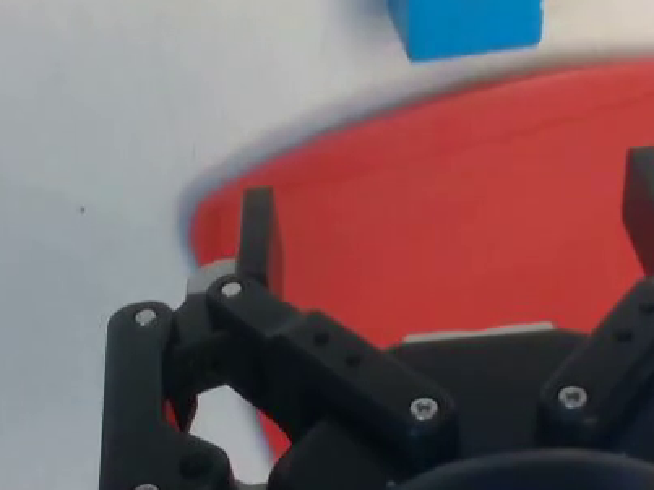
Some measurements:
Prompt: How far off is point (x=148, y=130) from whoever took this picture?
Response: About 42.7cm.

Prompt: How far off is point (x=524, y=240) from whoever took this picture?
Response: About 47.8cm.

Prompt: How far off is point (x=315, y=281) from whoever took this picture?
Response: About 47.7cm.

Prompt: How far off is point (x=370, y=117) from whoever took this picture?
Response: About 43.3cm.

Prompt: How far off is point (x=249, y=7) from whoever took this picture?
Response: About 40.1cm.

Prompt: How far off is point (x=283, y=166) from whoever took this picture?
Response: About 42.3cm.

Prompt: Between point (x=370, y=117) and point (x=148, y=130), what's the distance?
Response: About 9.6cm.

